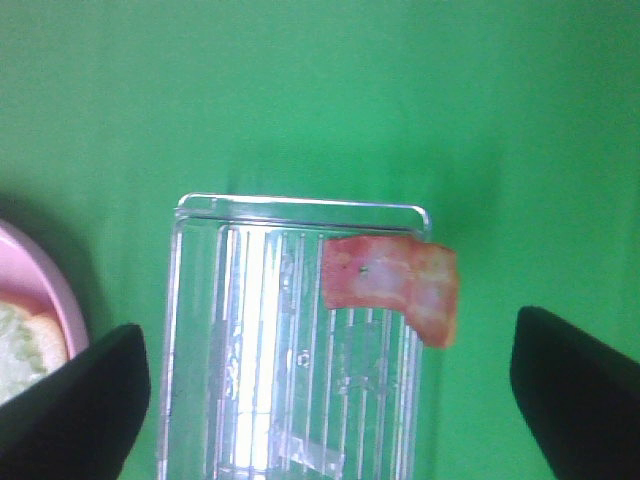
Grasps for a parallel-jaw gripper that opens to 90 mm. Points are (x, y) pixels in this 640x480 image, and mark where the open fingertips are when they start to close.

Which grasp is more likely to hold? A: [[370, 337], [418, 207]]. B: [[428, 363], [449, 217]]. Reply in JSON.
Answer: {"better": "B", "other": "slips"}

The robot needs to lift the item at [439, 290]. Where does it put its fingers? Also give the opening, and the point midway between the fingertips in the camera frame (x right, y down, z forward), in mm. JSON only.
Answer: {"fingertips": [[391, 285], [475, 294]], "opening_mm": 38, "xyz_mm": [53, 32, 235]}

